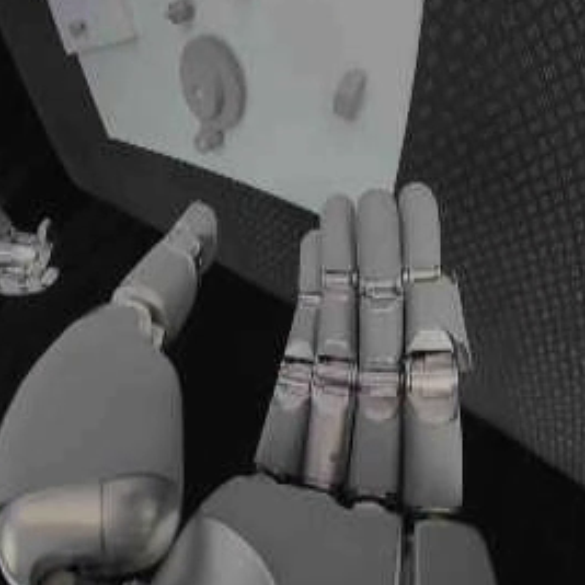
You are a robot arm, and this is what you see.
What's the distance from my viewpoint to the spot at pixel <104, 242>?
around 38.0 inches
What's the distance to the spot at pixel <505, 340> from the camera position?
around 8.0 inches
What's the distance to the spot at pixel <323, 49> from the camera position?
around 6.1 inches
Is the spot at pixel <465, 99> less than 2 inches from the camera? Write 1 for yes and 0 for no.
0
